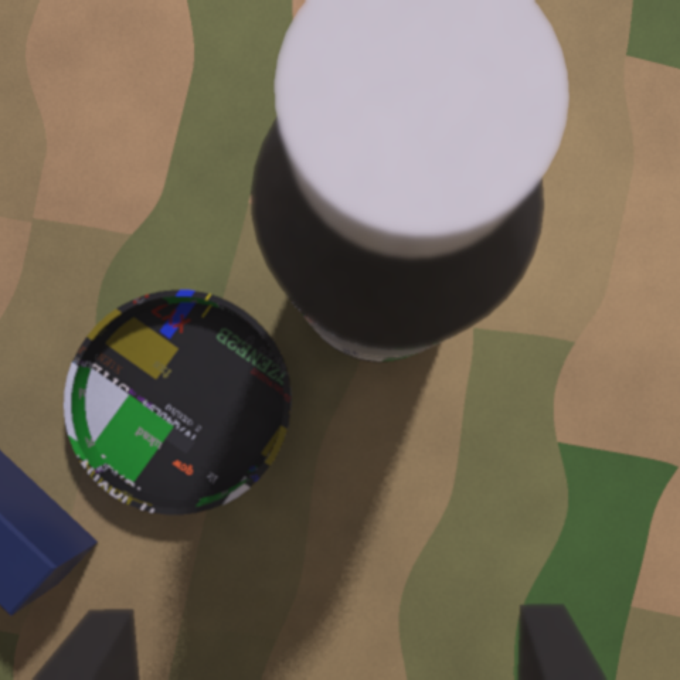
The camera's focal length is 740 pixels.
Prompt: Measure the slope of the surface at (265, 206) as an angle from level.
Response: Approximately 70 deg

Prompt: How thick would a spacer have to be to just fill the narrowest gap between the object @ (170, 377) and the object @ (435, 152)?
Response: Approximately 0.012 m

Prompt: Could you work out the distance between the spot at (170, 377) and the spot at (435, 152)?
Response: Approximately 0.160 m

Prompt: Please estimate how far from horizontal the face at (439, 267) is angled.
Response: Approximately 70 deg

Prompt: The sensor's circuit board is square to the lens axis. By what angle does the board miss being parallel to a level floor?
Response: Approximately 3 deg

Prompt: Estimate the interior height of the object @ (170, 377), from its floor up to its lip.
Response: Approximately 0.009 m

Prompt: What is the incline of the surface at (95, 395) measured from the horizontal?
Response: Approximately 0 deg

